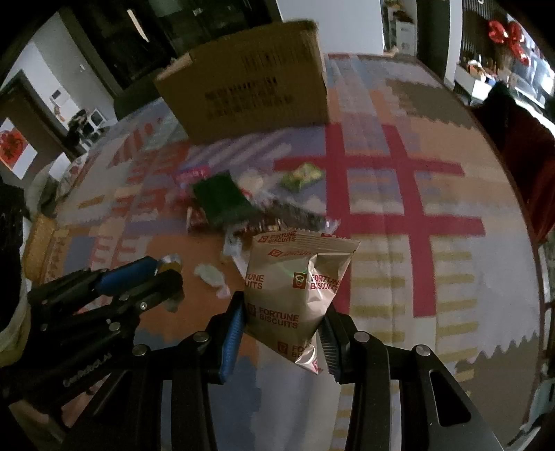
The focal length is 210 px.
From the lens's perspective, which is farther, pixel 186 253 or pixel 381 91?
pixel 381 91

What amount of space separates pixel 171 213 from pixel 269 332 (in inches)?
9.79

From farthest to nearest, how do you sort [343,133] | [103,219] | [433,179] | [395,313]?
[103,219], [343,133], [433,179], [395,313]

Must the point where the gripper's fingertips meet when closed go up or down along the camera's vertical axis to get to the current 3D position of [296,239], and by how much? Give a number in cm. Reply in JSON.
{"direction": "up", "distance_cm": 3.6}

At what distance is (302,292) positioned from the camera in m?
0.091

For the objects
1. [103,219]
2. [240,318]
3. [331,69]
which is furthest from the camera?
[331,69]

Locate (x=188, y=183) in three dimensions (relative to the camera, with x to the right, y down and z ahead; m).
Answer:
(-0.121, -0.073, 0.255)

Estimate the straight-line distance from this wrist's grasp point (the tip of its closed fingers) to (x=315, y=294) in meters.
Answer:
0.041

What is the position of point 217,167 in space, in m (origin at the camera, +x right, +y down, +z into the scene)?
(-0.093, -0.105, 0.292)

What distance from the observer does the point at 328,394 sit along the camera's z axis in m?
0.145

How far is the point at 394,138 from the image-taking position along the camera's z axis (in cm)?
24.5

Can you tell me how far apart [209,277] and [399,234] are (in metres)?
0.197

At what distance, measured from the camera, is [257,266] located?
10.3 centimetres

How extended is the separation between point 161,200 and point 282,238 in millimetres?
272

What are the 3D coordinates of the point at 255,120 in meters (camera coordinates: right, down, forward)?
(-0.038, -0.176, 0.282)

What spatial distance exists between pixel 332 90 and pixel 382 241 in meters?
0.319

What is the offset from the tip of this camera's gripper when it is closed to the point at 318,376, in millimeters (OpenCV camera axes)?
(31, 82, 26)

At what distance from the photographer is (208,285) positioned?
21.6 centimetres

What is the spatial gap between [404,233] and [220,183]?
0.215 meters

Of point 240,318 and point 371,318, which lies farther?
point 371,318

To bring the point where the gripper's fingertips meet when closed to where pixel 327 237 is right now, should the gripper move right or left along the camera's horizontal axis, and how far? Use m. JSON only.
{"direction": "right", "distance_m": 0.021}

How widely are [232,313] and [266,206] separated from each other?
5.71 inches

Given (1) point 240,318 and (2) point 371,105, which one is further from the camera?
(2) point 371,105

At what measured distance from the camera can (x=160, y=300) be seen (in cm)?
11.8

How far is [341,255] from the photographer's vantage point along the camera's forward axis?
9.4 cm

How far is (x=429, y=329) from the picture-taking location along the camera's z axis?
0.479 ft

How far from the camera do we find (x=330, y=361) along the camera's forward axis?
0.077 m
